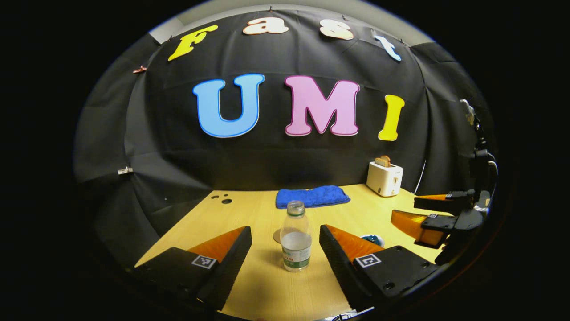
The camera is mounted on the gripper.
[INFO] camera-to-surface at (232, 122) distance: 0.526 m
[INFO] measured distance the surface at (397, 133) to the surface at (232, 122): 0.837 m
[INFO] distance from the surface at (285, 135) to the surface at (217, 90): 0.376 m
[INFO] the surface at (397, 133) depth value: 0.589 m
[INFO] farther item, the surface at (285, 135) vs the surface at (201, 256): the surface at (285, 135)
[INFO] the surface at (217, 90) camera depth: 0.480 m
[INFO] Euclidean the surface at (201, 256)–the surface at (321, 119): 0.603 m
